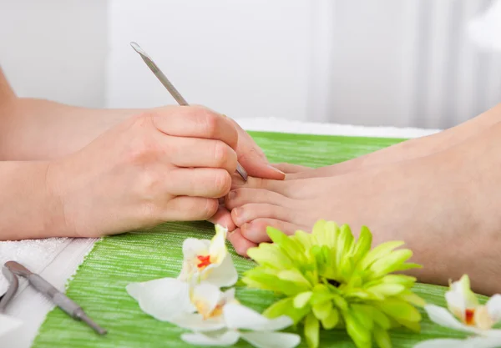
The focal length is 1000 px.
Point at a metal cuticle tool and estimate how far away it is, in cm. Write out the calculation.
Pixel: (172, 91)
Opposite edges: (132, 42), (245, 179)
Size in pixels = √((245 - 132)² + (179 - 42)²) = 178 px
Physical size ≈ 13.1 cm
Distance = focal length · physical size / size in pixels = 1000 · 13.1 / 178 = 73.6 cm
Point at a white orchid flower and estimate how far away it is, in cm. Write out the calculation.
Pixel: (183, 302)
Opposite edges: (127, 291), (235, 301)
Size in pixels = √((235 - 127)² + (301 - 291)²) = 108 px
Physical size ≈ 6.6 cm
Distance = focal length · physical size / size in pixels = 1000 · 6.6 / 108 = 61.1 cm
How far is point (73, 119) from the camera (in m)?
0.90
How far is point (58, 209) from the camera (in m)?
0.75
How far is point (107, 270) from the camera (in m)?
0.68
